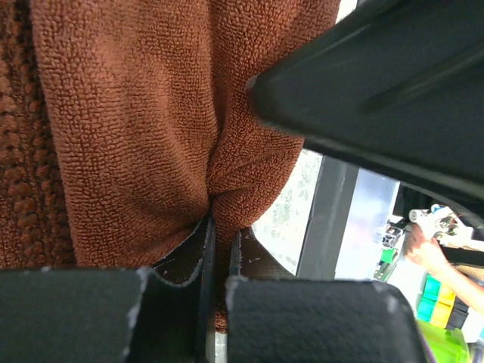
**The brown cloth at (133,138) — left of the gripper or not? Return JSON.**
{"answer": true}

